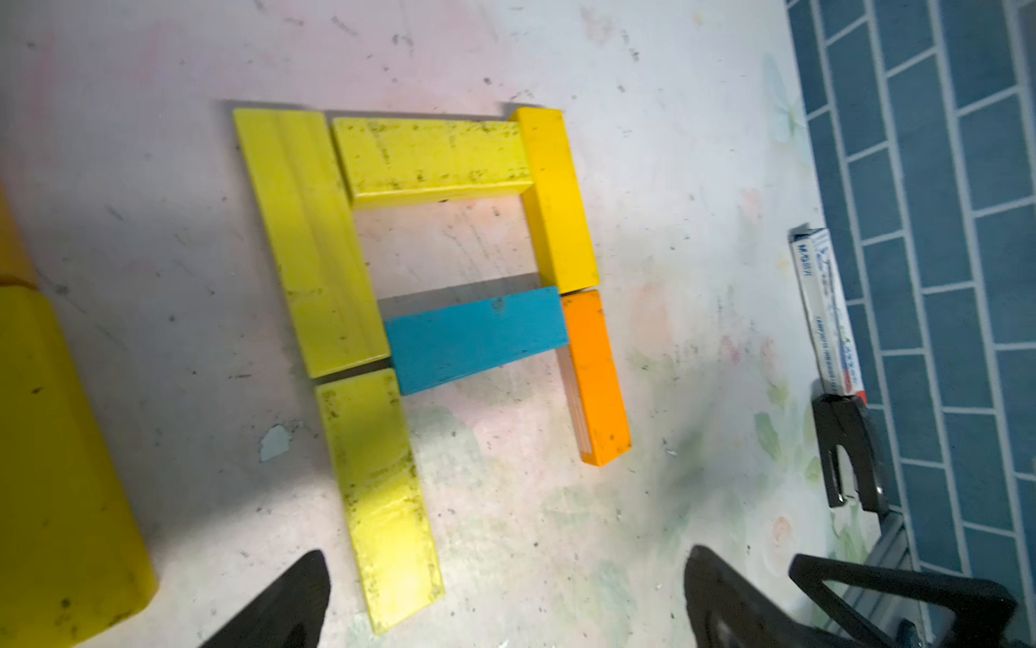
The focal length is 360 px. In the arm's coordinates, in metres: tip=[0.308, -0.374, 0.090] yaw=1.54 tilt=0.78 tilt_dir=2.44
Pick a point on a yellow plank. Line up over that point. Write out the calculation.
Yellow plank: pixel (387, 494)
Where the gripper would land: (426, 496)
Gap right in the picture ~ -0.016 m
Gap up in the picture ~ 0.004 m
Picture right, in the arm's axes = (cos(yaw), sin(yaw)) = (cos(1.54), sin(1.54)) = (0.031, 1.000)
Picture up, in the arm's axes = (-sin(yaw), cos(yaw)) = (-1.000, 0.031)
Move = gap right * picture right + gap up * picture up = -0.016 * (0.031, 1.000) + 0.004 * (-1.000, 0.031) = (-0.004, -0.016) m
Goal = tip + move = (0.308, -0.374) + (-0.004, -0.016) = (0.304, -0.390) m
Distance to move = sqrt((-0.004)**2 + (-0.016)**2) = 0.016 m
Lined up before moving (within 0.02 m)? 0.016 < 0.02, so yes
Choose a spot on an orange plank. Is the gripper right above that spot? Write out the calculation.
Orange plank: pixel (598, 377)
Where the gripper would land: (426, 496)
Gap right in the picture ~ 0.095 m
Gap up in the picture ~ 0.046 m
Picture right, in the arm's axes = (cos(yaw), sin(yaw)) = (cos(1.54), sin(1.54)) = (0.031, 1.000)
Picture up, in the arm's axes = (-sin(yaw), cos(yaw)) = (-1.000, 0.031)
Move = gap right * picture right + gap up * picture up = 0.095 * (0.031, 1.000) + 0.046 * (-1.000, 0.031) = (-0.043, 0.096) m
Goal = tip + move = (0.308, -0.374) + (-0.043, 0.096) = (0.265, -0.278) m
Distance to move = sqrt((-0.043)**2 + 0.096**2) = 0.105 m
Lined up (within 0.02 m)? 0.105 >= 0.02, so no
